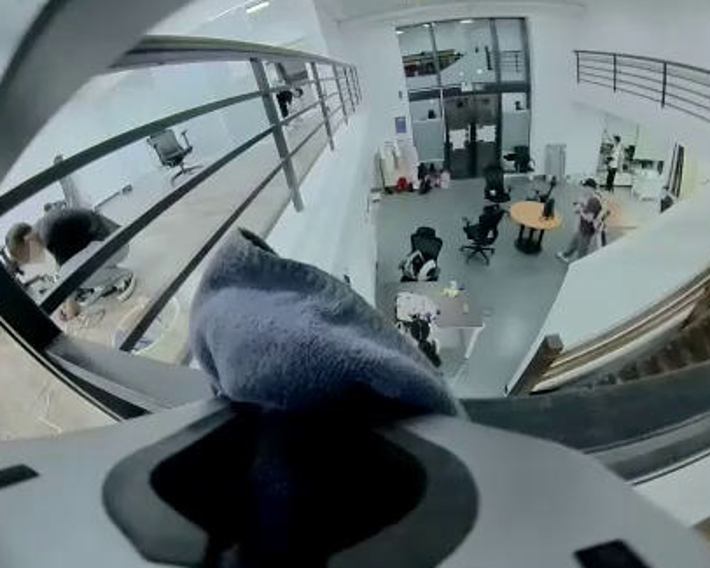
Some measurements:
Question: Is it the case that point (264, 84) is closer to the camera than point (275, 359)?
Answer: no

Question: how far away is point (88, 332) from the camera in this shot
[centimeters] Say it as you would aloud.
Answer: one hundred twelve centimetres

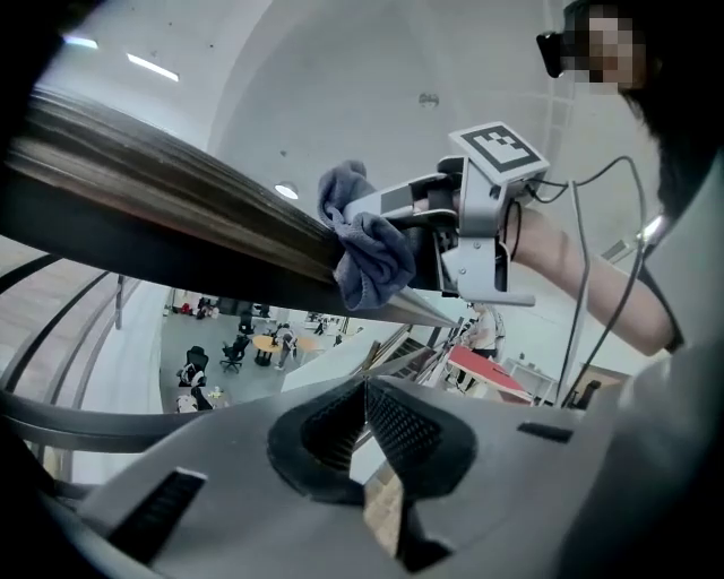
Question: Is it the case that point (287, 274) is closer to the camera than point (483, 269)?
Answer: no

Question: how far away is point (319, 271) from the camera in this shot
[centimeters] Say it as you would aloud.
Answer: eighteen centimetres

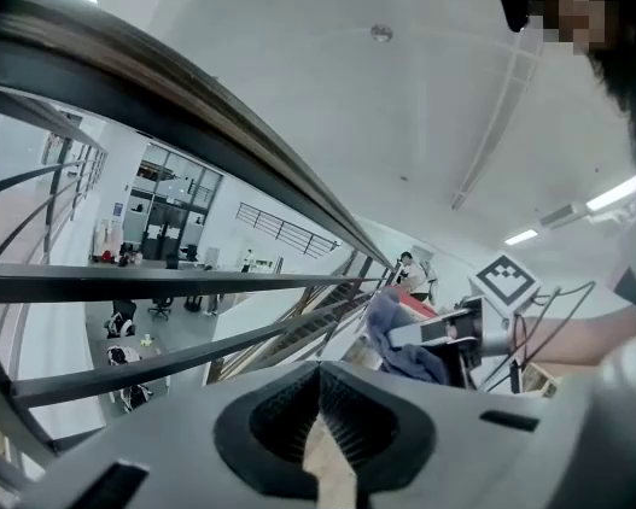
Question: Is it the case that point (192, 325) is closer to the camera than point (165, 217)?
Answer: yes

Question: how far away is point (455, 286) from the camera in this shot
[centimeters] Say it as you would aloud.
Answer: four hundred sixty centimetres

